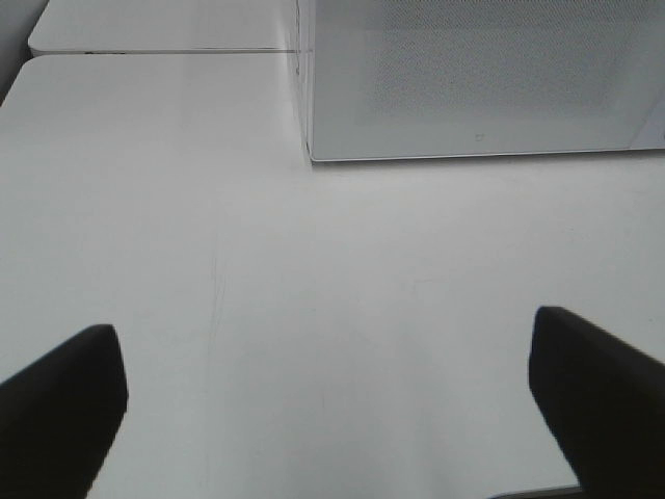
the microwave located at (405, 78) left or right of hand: right
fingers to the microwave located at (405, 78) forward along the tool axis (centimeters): 38.0
